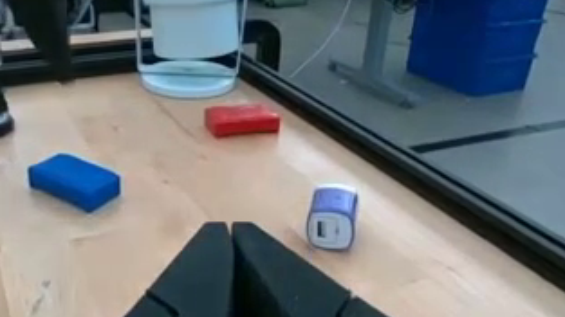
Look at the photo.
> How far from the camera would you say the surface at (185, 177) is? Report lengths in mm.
Roughly 450 millimetres.
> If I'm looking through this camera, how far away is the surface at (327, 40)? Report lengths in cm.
380.1 centimetres from the camera.
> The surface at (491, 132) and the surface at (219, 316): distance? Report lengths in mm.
The distance is about 2872 millimetres.
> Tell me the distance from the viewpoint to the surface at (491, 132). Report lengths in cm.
279.0 centimetres from the camera.
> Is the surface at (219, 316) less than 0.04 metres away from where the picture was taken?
no
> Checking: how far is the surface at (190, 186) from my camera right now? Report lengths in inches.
Somewhere near 17.3 inches.
